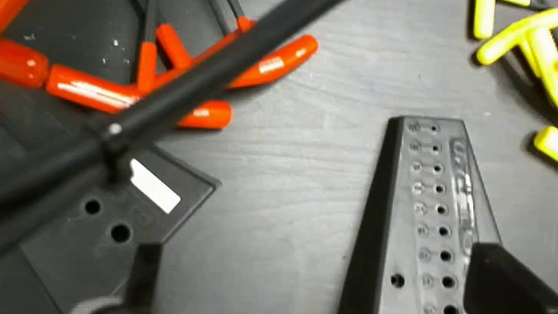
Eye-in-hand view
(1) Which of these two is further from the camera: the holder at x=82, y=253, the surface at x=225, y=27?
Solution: The surface at x=225, y=27.
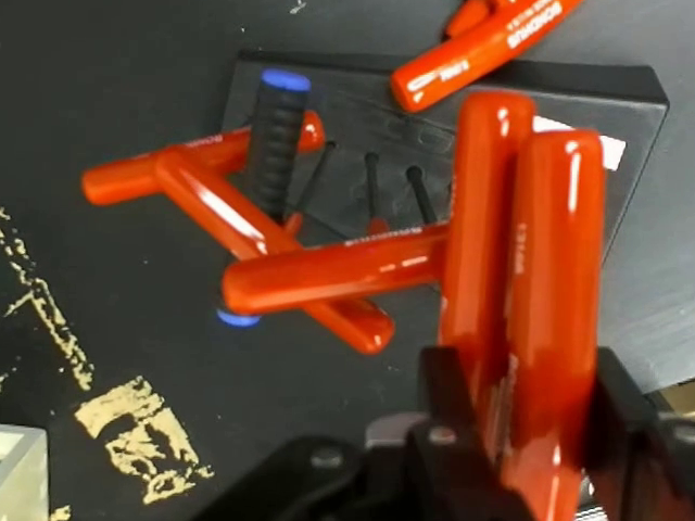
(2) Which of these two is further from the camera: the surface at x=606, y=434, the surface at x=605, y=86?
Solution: The surface at x=605, y=86.
